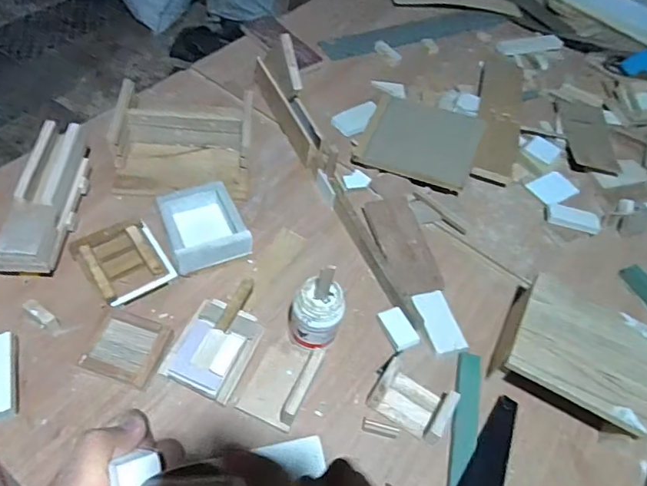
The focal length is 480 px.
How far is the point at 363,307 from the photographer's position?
86.7cm

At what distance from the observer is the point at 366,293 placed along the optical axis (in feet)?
2.870

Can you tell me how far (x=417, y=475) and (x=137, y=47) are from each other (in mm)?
2390

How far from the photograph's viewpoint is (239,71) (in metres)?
1.181

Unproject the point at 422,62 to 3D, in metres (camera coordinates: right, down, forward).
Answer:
(0.258, -0.472, 1.294)

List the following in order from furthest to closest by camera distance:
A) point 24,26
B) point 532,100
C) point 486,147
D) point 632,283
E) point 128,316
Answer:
point 24,26 → point 532,100 → point 486,147 → point 632,283 → point 128,316

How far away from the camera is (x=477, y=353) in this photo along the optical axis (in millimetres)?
817

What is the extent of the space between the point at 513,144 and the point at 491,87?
21.0 cm

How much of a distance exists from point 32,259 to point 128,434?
24.87 inches

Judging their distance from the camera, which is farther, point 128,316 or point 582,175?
point 582,175

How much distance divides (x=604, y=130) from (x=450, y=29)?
0.515m

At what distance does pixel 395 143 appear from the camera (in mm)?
1063

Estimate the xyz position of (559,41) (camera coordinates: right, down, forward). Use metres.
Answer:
(0.658, -0.562, 1.388)

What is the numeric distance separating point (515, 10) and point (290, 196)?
1025 millimetres

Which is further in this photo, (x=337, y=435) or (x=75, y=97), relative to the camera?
(x=75, y=97)

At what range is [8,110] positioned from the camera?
6.542ft

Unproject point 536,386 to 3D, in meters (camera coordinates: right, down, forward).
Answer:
(0.322, 0.218, 0.726)

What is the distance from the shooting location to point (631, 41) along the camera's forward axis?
1.458 metres

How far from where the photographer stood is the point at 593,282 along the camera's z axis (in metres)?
0.943

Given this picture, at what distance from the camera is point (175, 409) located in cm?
70.4

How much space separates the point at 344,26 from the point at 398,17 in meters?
0.175

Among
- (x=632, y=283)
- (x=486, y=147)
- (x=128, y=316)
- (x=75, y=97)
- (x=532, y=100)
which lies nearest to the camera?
(x=128, y=316)

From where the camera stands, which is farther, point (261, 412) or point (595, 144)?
point (595, 144)
